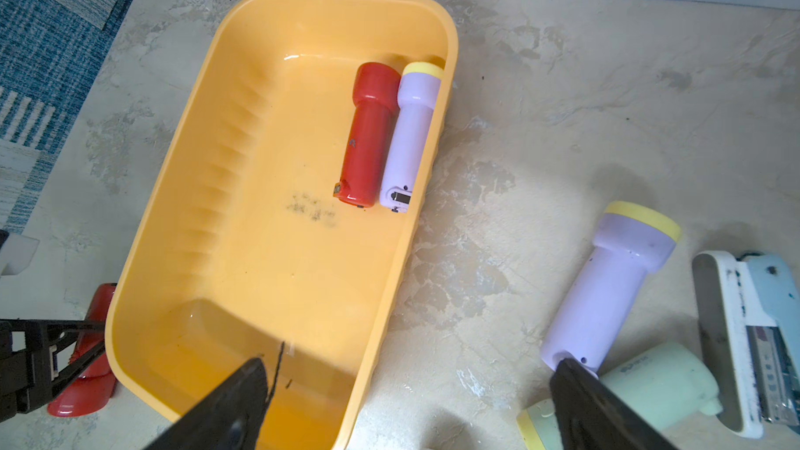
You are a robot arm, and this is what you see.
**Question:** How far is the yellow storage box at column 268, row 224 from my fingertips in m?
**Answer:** Roughly 0.280 m

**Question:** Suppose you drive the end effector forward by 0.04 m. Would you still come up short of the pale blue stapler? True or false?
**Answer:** True

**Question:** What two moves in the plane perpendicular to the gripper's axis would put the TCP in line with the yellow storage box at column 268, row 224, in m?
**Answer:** 0.159 m left / 0.069 m down

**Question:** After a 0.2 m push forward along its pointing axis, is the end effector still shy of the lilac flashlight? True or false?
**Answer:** False

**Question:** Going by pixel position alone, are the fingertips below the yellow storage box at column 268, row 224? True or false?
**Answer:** True

